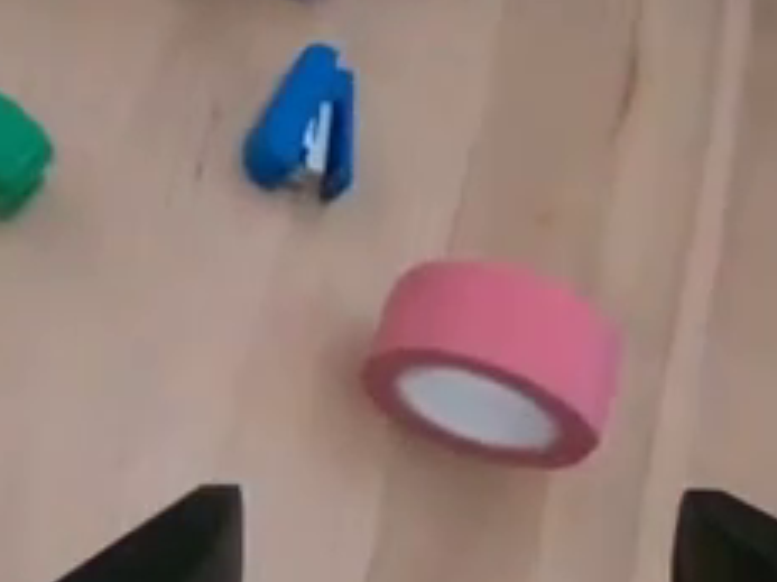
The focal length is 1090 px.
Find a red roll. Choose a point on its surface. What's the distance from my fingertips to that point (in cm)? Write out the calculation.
Where the fingertips would meet: at (475, 545), depth ≈ 10.9 cm
Red roll: at (489, 375), depth ≈ 24.8 cm
Ahead = object depth − fingertip depth = 24.8 − 10.9 = 13.9 cm
Right of the fingertips ≈ 1.7 cm
Down from the fingertips ≈ -1.5 cm
Total distance = √(ahead² + right² + down²) = √(13.9² + 1.7² + (-1.5)²) = 14.1 cm
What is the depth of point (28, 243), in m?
0.265
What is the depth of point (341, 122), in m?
0.294
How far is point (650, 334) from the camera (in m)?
0.339
